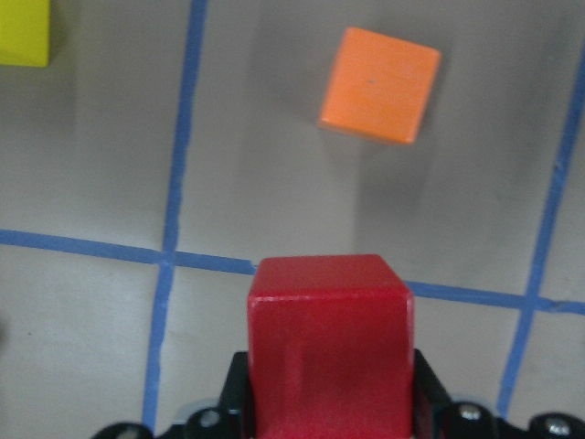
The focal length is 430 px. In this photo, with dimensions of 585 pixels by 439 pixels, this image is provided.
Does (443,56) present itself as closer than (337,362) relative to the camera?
No

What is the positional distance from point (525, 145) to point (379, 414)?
214 millimetres

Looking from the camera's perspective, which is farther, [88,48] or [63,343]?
[63,343]

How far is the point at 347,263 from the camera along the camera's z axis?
0.521 feet

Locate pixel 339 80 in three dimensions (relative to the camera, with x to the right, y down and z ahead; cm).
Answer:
(2.3, -7.0, 21.5)

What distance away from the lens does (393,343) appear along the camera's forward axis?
12.7 cm

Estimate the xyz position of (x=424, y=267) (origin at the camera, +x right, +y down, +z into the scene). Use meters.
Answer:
(0.086, 0.032, 0.282)

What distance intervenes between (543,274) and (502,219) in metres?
0.048

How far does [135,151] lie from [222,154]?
5.4 cm

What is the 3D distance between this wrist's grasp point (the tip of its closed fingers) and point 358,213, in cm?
13.4

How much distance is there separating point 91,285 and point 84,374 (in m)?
0.064

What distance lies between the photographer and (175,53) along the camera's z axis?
0.846 ft

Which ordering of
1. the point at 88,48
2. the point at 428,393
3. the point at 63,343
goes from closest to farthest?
the point at 428,393
the point at 88,48
the point at 63,343

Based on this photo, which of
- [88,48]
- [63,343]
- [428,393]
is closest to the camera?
[428,393]

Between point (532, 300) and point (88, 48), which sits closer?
point (88, 48)

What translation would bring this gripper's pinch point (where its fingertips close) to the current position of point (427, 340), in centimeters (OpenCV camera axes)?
(7.9, 2.5, 13.0)

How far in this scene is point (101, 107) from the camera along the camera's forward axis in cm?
26.2

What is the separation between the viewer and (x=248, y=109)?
0.264m

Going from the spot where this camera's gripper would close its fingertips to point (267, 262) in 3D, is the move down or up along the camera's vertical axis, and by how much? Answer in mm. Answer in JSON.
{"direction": "up", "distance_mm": 41}

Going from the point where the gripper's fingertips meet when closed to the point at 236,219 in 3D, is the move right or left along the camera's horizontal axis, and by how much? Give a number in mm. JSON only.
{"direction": "left", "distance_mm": 49}

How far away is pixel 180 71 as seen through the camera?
0.260 meters

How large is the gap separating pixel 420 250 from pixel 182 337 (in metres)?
0.170

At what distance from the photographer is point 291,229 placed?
0.276 m

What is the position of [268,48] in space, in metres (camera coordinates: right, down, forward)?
(-0.016, -0.104, 0.258)

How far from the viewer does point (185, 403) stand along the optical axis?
295mm

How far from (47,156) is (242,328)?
16.7 centimetres

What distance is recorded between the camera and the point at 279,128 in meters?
0.266
